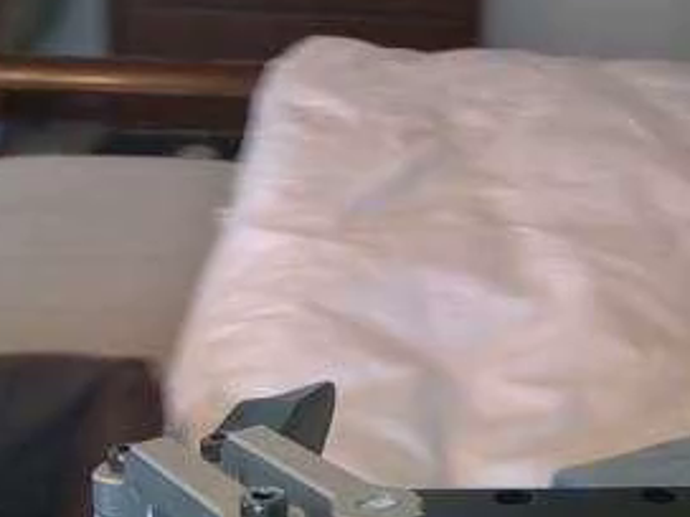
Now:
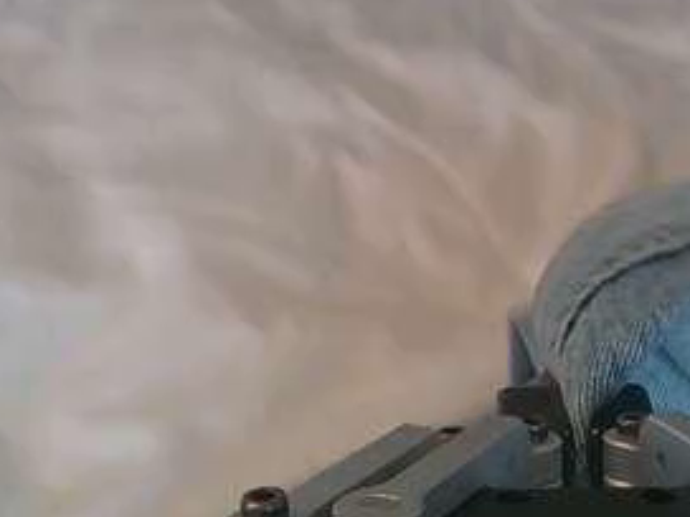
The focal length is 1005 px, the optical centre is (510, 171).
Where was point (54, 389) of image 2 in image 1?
[490, 355]
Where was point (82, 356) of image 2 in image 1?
[510, 339]
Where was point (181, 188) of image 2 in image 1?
[589, 246]
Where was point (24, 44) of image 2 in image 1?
[478, 126]
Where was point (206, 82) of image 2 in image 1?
[615, 175]
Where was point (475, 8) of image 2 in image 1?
out of view
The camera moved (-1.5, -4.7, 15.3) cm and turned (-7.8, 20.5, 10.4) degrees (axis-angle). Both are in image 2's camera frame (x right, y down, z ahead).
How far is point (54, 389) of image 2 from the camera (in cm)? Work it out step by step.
In image 1: (490, 355)
Lens distortion: small
Corrected for the turn = (490, 355) rotated by (7.8, -20.5, -10.4) degrees = (140, 258)
Parallax in y = 258 - 389 = -131 px
Pixels from centre = 258 - 171 = 87 px
Depth = (focal length · move down - pixels from centre · move ahead) / parallax = (1005 · (-4.7) - 87 · 15.3) / (-131) = (-4723.5 - 1331.1) / (-131) = -6054.6 / (-131) = 46.2 cm
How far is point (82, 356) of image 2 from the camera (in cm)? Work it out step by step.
In image 1: (510, 339)
Lens distortion: small
Corrected for the turn = (510, 339) rotated by (7.8, -20.5, -10.4) degrees = (159, 237)
Parallax in y = 237 - 356 = -119 px
Pixels from centre = 237 - 171 = 66 px
Depth = (focal length · move down - pixels from centre · move ahead) / parallax = (1005 · (-4.7) - 66 · 15.3) / (-119) = (-4723.5 - 1009.8) / (-119) = -5733.3 / (-119) = 48.2 cm
